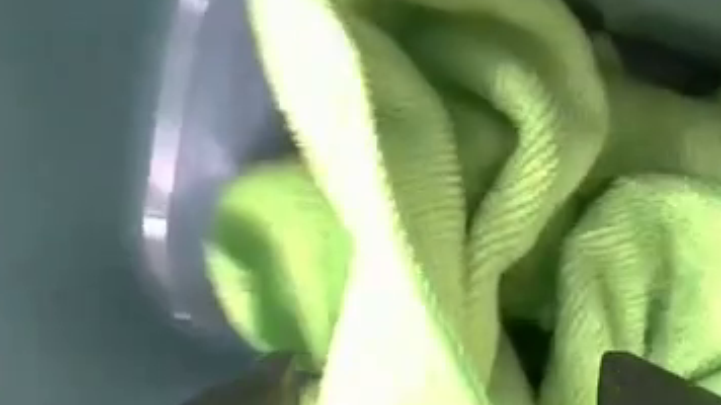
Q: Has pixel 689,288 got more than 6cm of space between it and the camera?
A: Yes
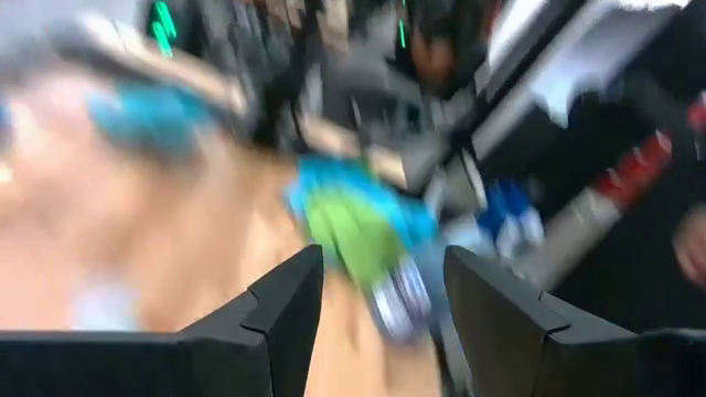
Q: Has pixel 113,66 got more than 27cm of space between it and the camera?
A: Yes
